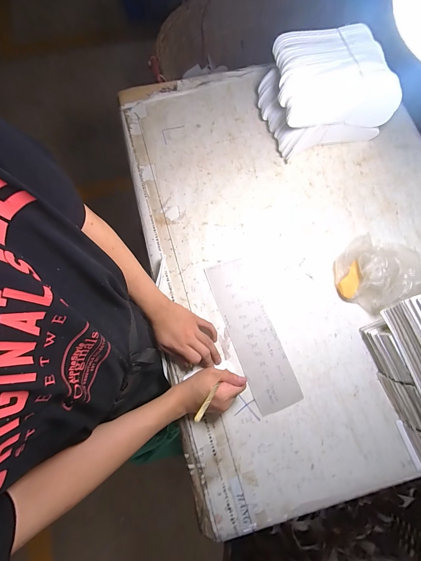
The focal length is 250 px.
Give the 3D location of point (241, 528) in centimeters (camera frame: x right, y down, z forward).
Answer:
(5.7, 45.2, 44.9)

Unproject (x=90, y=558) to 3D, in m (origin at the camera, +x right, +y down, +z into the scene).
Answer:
(-0.590, 1.369, 1.212)

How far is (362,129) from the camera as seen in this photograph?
56.9 cm

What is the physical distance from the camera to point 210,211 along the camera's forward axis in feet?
1.91

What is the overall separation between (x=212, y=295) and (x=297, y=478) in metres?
0.38

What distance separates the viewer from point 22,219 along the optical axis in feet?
0.73

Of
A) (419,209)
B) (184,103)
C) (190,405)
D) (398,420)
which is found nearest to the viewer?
(190,405)

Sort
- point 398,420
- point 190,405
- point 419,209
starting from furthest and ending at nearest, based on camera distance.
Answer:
1. point 419,209
2. point 398,420
3. point 190,405

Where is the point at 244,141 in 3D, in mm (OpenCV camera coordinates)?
(85, -350, 620)

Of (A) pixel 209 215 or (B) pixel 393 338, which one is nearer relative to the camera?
(B) pixel 393 338

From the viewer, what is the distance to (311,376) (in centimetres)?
50.2

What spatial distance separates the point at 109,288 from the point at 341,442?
1.707ft

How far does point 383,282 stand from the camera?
46.7 cm

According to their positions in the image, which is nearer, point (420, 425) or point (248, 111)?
point (420, 425)

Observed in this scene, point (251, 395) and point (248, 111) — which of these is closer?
point (251, 395)

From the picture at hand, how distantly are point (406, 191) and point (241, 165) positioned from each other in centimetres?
40.3

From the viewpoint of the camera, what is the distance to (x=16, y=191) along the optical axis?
20.9 cm

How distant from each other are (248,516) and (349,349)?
14.56 inches

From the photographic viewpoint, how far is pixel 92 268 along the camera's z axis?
0.951ft

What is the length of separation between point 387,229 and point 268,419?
49.9 centimetres

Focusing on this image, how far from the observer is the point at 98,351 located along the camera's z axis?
0.29m

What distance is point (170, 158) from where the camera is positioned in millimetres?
616

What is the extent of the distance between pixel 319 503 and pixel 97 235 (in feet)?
1.99
